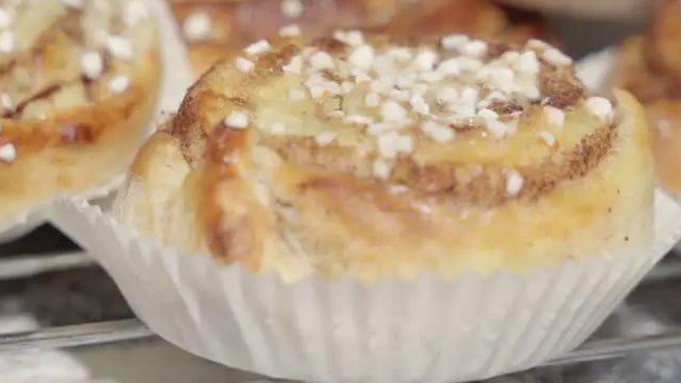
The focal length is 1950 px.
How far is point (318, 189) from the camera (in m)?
0.271
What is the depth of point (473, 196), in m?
0.272
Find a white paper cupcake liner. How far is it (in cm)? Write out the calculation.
Position in the image: (365, 311)
Edge pixels: (53, 220), (603, 317)
Size in pixels = √((603 - 53)² + (317 - 220)²) = 558 px
True size ≈ 7.8 cm
Depth = focal length · true size / size in pixels = 1950 · 7.8 / 558 = 27.3 cm
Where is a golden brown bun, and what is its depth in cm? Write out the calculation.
Position in the image: (394, 161)
Edge pixels: (135, 165), (648, 157)
Size in pixels = √((648 - 135)² + (165 - 157)²) = 513 px
True size ≈ 7.3 cm
Depth = focal length · true size / size in pixels = 1950 · 7.3 / 513 = 27.7 cm
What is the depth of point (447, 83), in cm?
29.5
